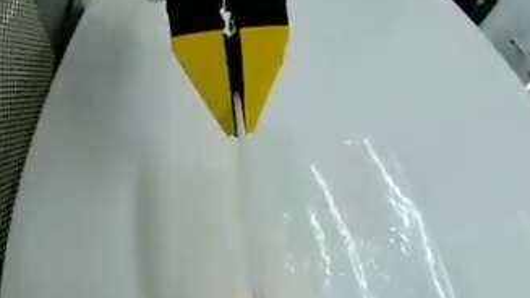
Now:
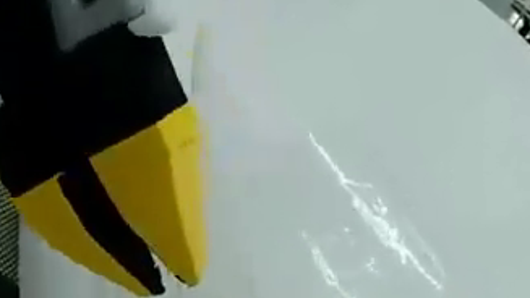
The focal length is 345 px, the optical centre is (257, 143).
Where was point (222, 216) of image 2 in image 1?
[253, 181]
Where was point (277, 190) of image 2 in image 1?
[307, 171]
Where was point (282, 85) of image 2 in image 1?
[322, 79]
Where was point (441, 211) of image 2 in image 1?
[446, 232]
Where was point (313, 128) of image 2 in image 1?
[345, 126]
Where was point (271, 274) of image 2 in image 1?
[290, 248]
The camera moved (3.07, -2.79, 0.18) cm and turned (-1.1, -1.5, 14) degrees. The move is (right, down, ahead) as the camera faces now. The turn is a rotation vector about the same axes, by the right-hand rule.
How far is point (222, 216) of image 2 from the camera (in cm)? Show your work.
In image 1: (253, 181)
Lens distortion: small
With the camera's turn undone = (253, 181) rotated by (1.1, 1.5, -14) degrees = (270, 173)
Disparity in x = 270 - 222 = 48 px
Pixels from centre = 270 - 257 = 13 px
Depth = (focal length * move right - pixels from centre * move ahead) / disparity = (345 * 3.07 - 13 * 0.18) / 48 = (1059.15 - 2.34) / 48 = 1056.81 / 48 = 22.0 cm
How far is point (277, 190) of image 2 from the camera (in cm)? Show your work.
In image 1: (307, 171)
Lens distortion: small
With the camera's turn undone = (307, 171) rotated by (1.1, 1.5, -14) degrees = (321, 150)
Disparity in x = 321 - 277 = 44 px
Pixels from centre = 321 - 257 = 64 px
Depth = (focal length * move right - pixels from centre * move ahead) / disparity = (345 * 3.07 - 64 * 0.18) / 44 = (1059.15 - 11.52) / 44 = 1047.63 / 44 = 23.8 cm
